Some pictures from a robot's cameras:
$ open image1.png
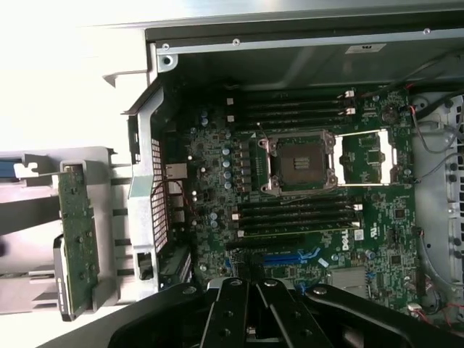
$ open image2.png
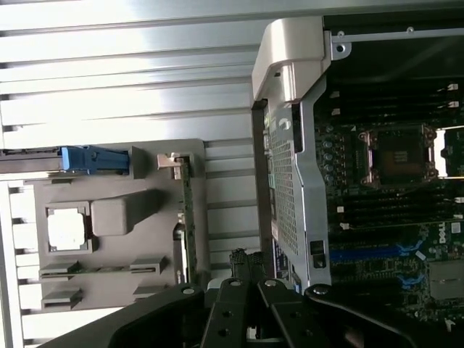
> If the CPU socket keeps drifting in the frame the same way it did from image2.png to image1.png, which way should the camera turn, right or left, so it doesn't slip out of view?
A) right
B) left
B
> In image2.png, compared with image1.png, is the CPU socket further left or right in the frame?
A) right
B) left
A
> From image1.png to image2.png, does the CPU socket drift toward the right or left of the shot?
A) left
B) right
B
